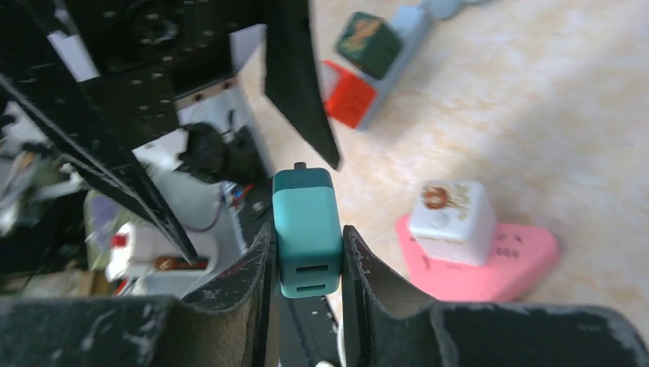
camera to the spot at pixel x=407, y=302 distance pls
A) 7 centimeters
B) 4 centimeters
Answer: A) 7 centimeters
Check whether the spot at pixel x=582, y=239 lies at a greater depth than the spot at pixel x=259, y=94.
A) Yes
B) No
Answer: B) No
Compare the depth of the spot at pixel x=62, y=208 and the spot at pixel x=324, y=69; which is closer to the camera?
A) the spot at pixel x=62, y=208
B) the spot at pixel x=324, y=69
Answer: B) the spot at pixel x=324, y=69
